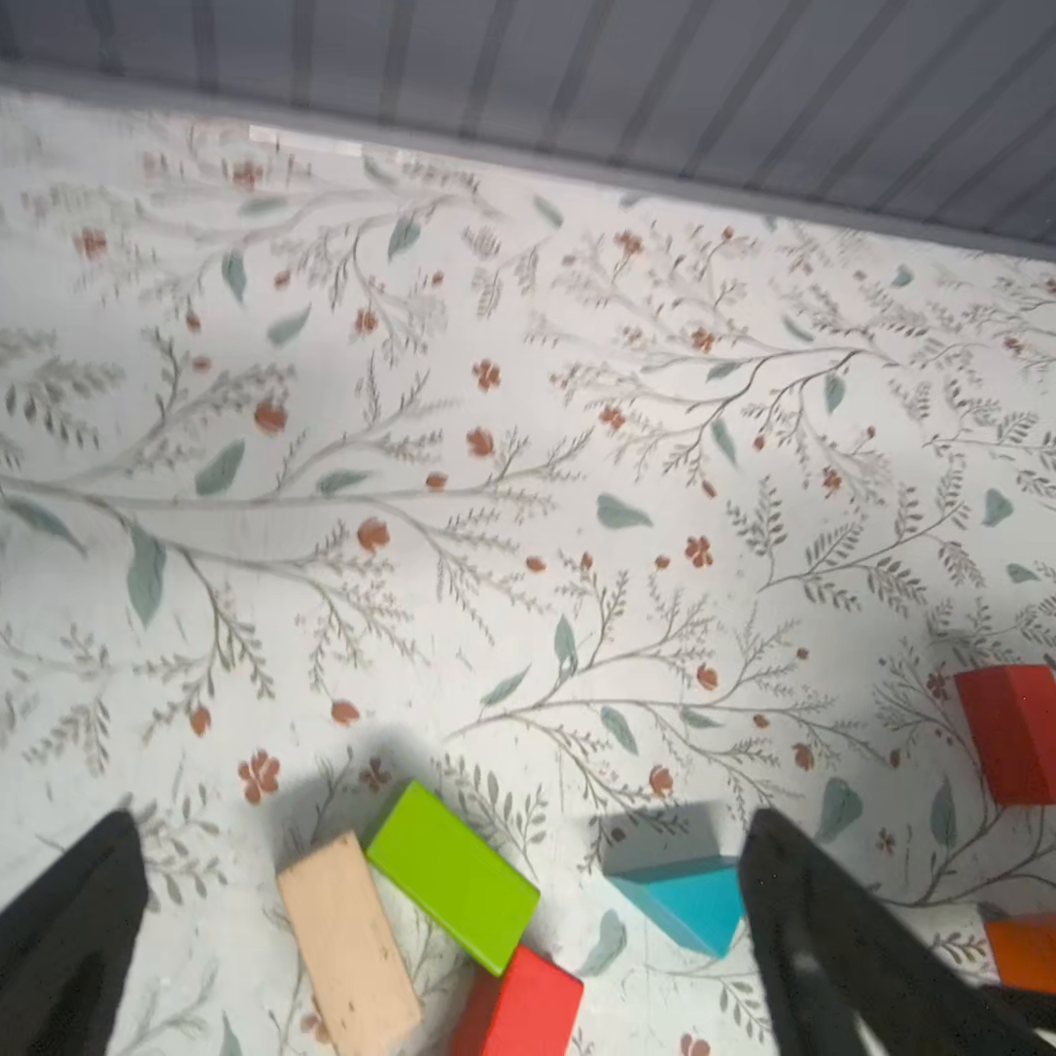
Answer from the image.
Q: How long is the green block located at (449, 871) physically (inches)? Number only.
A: 2.3
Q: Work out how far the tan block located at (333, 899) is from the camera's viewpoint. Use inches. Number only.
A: 8.7
